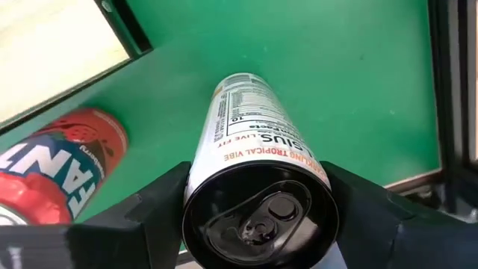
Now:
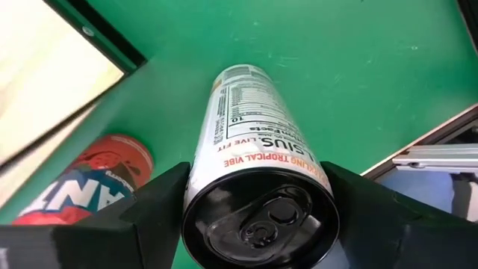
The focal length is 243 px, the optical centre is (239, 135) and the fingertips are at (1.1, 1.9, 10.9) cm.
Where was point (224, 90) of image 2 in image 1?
[224, 95]
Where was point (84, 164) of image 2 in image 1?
[59, 131]
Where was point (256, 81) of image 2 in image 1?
[256, 87]
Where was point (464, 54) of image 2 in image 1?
[427, 130]
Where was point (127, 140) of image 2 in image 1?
[108, 118]
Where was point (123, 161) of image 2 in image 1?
[100, 139]
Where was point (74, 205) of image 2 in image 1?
[40, 172]
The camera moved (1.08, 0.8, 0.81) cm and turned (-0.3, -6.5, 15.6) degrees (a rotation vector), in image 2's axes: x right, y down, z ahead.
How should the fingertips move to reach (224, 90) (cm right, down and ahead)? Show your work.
In image 1: (224, 95)
Lens distortion: small
With the camera's turn undone = (224, 95) rotated by (0.3, 6.5, -15.6) degrees = (241, 96)
Parallax in x = 241 - 224 = 17 px
Pixels from centre = 241 - 239 = 2 px
Depth = (focal length * move right - pixels from centre * move ahead) / parallax = (243 * 1.08 - 2 * 0.81) / 17 = (262.44 - 1.62) / 17 = 260.82 / 17 = 15.3 cm
Right of the camera = (x - centre x) * depth / focal length = (224 - 239) * 15.3 / 243 = -0.9 cm
Down from the camera = (y - centre y) * depth / focal length = (90 - 135) * 15.3 / 243 = -2.8 cm
From the fingertips = (right, down, depth) - fingertips = (-0.9, -2.8, 15.3) - (1.1, 1.9, 10.9) = (-2.0, -4.7, 4.4) cm
Between the fingers? no
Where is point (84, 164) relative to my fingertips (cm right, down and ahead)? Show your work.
In image 1: (59, 131)
Lens distortion: small
With the camera's turn undone = (59, 131) rotated by (0.3, 6.5, -15.6) degrees = (103, 172)
Parallax in x = 103 - 84 = 19 px
Pixels from centre = 103 - 239 = -136 px
Depth = (focal length * move right - pixels from centre * move ahead) / parallax = (243 * 1.08 - (-136) * 0.81) / 19 = (262.44 - (-110.16)) / 19 = 372.6 / 19 = 19.6 cm
Right of the camera = (x - centre x) * depth / focal length = (84 - 239) * 19.6 / 243 = -12.5 cm
Down from the camera = (y - centre y) * depth / focal length = (164 - 135) * 19.6 / 243 = 2.3 cm
From the fingertips = (right, down, depth) - fingertips = (-12.5, 2.3, 19.6) - (1.1, 1.9, 10.9) = (-13.6, 0.4, 8.7) cm
Between the fingers? no
